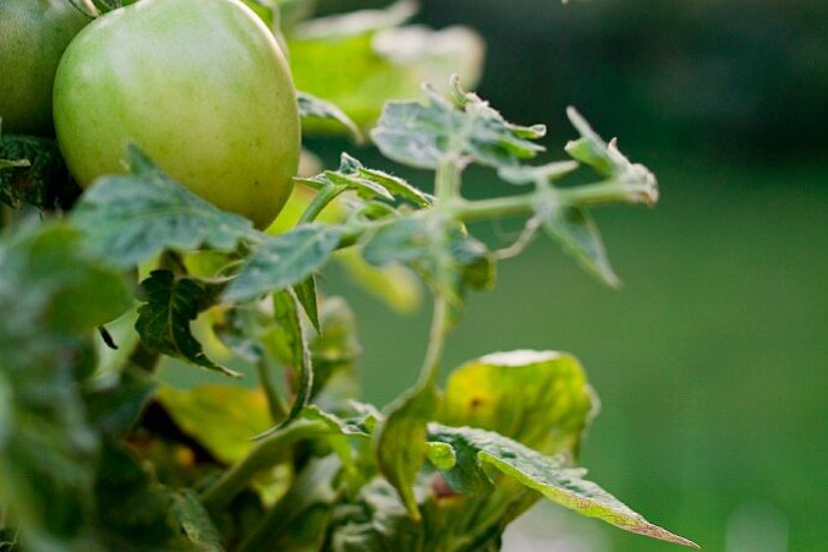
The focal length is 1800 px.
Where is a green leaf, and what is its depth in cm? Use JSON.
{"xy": [538, 479], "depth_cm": 44.3}
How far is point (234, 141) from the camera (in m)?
0.453
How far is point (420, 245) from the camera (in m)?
0.374
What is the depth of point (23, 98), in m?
0.470
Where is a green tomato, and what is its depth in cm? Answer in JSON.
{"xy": [182, 99], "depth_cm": 45.0}
